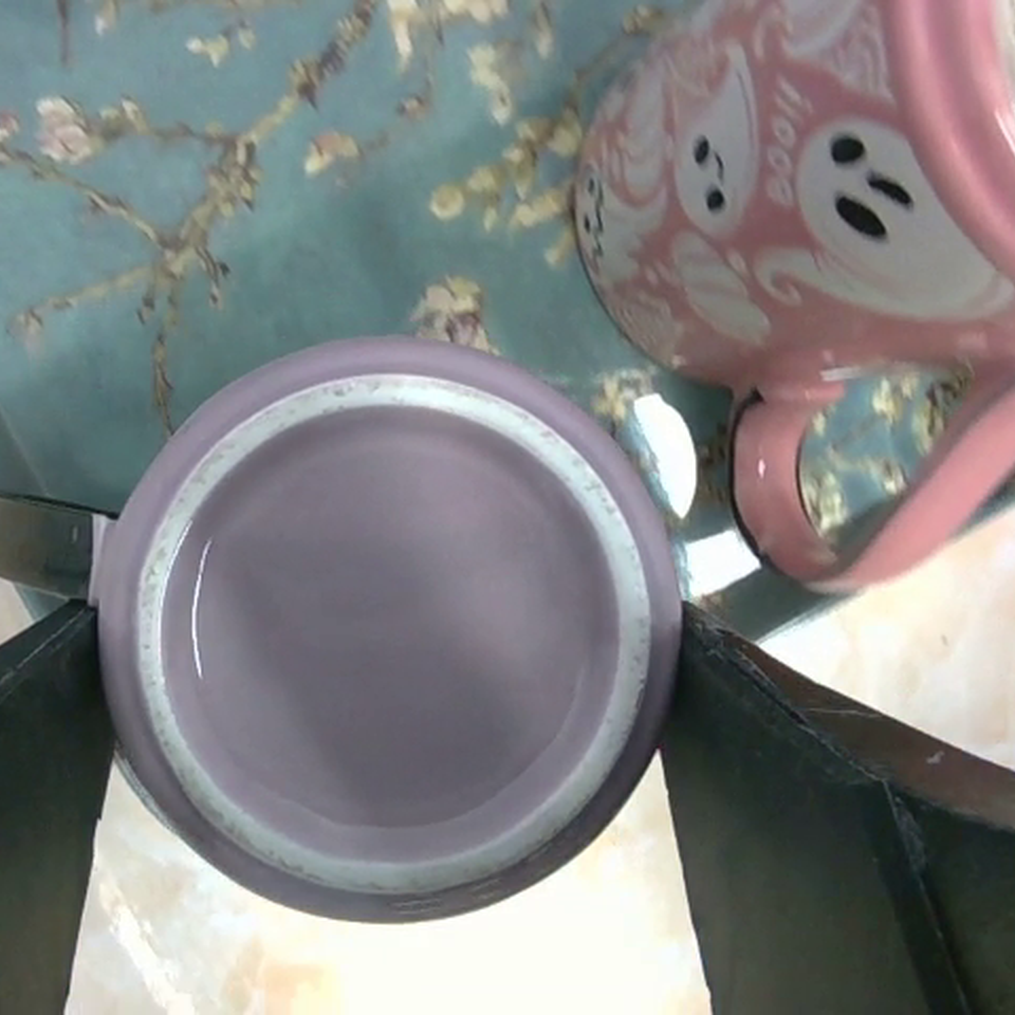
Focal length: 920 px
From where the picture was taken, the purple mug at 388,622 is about 4.9 inches away.
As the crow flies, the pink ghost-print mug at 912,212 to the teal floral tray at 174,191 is 5.8 inches.
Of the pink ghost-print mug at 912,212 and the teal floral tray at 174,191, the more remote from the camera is the teal floral tray.
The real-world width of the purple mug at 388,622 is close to 3.0 inches.
